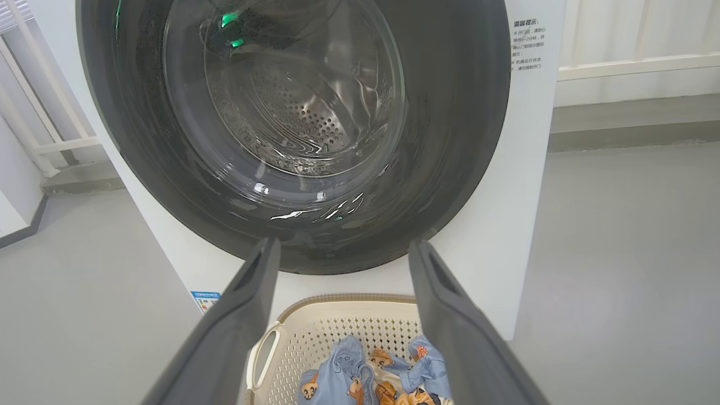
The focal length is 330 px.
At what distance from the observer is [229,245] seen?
0.477m

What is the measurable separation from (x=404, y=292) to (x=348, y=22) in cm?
39.0

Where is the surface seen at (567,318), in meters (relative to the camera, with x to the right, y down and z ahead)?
(0.384, 0.217, 0.620)

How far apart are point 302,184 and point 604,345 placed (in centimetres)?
57.8

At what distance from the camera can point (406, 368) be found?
0.549 metres

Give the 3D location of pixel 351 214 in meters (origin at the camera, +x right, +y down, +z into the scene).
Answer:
(-0.013, 0.015, 0.432)

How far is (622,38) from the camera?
1.140 meters

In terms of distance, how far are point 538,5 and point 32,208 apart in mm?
1963

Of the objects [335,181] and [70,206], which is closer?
[335,181]

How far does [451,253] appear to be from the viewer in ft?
1.567

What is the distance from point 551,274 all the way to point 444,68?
58.8cm

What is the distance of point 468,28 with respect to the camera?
29.2 centimetres

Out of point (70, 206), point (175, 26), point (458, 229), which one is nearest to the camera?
point (175, 26)

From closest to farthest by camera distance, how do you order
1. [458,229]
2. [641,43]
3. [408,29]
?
1. [408,29]
2. [458,229]
3. [641,43]

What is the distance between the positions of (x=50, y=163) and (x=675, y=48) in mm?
2809

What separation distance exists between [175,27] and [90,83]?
128mm

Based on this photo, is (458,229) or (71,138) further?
(71,138)

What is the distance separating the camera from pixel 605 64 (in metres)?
1.161

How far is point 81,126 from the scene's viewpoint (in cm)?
150.0

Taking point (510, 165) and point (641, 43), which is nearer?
point (510, 165)

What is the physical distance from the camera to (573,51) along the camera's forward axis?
118.3 cm

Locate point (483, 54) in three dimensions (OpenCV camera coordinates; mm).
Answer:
(106, -129, 299)

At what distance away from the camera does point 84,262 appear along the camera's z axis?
1.020 metres
